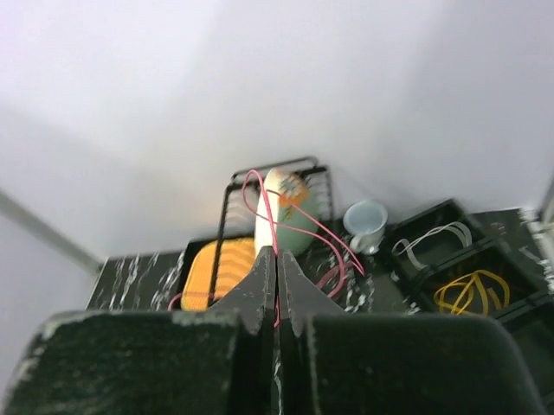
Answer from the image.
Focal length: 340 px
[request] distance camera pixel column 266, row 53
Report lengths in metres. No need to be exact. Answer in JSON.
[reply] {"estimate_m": 0.49}
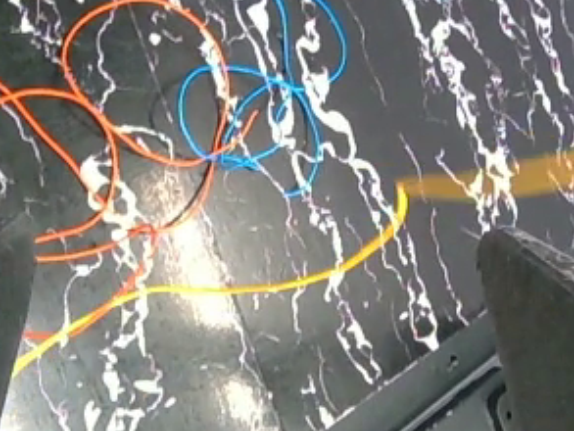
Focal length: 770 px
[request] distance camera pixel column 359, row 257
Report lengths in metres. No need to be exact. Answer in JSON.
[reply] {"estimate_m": 0.51}
